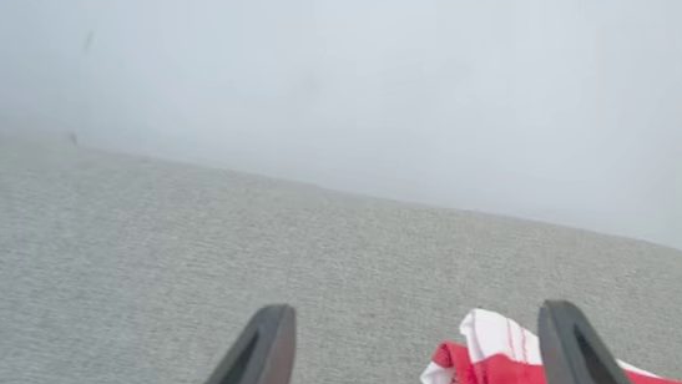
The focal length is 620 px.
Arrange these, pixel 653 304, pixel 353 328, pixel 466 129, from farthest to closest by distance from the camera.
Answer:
pixel 466 129 > pixel 653 304 > pixel 353 328

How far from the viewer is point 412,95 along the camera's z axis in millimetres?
513

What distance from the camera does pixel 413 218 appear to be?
1.213 ft

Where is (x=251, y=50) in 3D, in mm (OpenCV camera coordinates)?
(-68, -109, 508)

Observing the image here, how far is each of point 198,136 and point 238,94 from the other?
0.056 metres

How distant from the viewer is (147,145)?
568 mm

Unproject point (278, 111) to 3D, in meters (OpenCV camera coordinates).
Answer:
(-0.050, -0.066, 0.535)

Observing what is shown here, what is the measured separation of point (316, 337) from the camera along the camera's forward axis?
10.84 inches

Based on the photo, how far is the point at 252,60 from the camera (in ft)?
1.683

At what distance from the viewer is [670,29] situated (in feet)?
1.498

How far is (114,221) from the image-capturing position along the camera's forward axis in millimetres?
333

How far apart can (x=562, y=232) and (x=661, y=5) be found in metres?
0.205

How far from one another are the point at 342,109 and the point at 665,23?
0.866ft

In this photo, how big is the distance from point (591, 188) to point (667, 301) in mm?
215

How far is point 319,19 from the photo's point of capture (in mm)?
488

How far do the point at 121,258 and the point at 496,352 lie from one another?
19.7 cm

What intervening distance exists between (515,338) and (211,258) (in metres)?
0.173

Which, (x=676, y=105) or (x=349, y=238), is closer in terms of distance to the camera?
(x=349, y=238)

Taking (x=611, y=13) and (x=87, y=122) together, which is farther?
(x=87, y=122)

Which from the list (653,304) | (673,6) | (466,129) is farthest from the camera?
(466,129)

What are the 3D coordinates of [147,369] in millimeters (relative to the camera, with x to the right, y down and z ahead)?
(-76, 71, 252)

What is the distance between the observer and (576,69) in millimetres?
484
